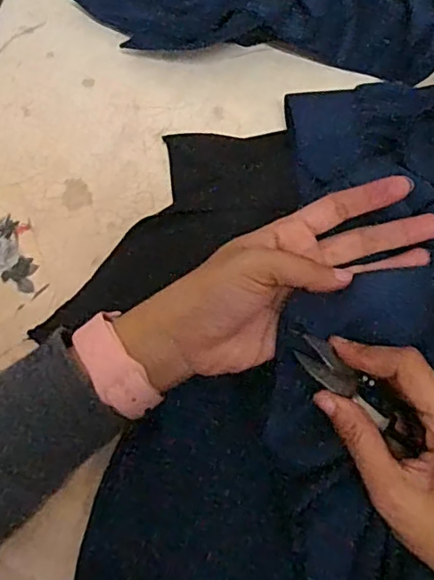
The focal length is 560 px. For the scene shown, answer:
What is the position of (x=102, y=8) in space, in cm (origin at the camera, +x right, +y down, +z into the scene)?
(-9.8, -24.6, 46.2)

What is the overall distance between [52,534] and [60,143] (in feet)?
0.880

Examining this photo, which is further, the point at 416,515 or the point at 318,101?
the point at 318,101

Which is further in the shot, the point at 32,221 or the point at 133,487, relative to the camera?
the point at 32,221

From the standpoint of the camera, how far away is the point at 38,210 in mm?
422

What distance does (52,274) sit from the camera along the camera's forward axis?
40.4 cm

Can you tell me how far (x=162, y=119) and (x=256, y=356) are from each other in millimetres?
223

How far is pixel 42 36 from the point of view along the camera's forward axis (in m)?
0.475

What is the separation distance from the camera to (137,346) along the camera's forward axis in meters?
0.319

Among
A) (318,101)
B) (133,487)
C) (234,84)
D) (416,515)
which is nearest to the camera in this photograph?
(416,515)

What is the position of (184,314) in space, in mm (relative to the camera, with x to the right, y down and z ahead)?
(-16, 10, 308)

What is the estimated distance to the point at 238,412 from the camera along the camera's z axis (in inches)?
13.88

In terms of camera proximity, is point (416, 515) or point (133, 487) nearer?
point (416, 515)

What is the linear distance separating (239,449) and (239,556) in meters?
0.054

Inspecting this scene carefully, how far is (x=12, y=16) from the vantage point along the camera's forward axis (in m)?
0.480

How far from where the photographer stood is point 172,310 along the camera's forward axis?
312mm

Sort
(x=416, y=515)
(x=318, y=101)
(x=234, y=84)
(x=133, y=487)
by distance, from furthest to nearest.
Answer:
(x=234, y=84)
(x=318, y=101)
(x=133, y=487)
(x=416, y=515)

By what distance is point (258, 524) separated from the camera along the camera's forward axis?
0.337 metres

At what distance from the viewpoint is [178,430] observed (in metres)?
0.356

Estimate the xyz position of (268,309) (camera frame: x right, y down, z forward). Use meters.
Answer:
(0.030, 0.008, 0.316)

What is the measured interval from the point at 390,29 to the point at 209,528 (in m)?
0.382

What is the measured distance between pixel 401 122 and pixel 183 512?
30.1 centimetres

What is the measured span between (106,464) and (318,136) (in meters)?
0.263
